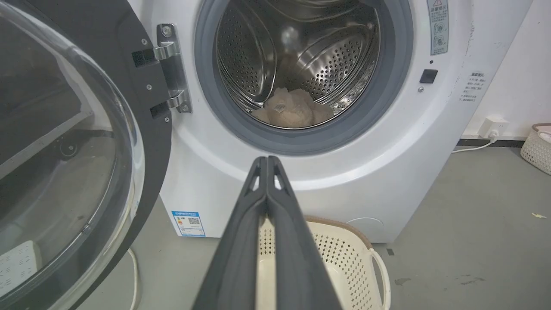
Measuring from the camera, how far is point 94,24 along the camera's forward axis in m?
0.212

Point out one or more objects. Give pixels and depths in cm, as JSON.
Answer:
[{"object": "plush laundry", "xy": [292, 112], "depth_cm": 55.1}]

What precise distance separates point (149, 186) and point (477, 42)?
1.754 ft

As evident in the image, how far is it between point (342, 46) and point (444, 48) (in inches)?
14.17

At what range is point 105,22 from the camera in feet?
0.722

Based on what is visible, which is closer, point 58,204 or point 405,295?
point 58,204

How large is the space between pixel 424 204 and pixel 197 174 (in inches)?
29.91

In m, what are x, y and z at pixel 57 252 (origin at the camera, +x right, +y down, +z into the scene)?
(-0.265, 0.127, 0.246)

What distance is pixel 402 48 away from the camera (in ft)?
1.008

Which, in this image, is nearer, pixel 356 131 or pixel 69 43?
pixel 69 43

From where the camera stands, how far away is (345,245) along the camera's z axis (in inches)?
19.58

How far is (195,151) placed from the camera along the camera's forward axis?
1.363 feet

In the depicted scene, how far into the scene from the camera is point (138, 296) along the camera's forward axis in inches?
19.51

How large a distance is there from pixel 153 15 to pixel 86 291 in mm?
355

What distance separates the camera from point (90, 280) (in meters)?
0.205

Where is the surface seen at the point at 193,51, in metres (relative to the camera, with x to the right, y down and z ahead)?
(-0.125, -0.154, 0.328)

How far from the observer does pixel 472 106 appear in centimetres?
33.6

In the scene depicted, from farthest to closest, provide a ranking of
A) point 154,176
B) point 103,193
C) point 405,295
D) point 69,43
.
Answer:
point 405,295 > point 154,176 > point 103,193 > point 69,43
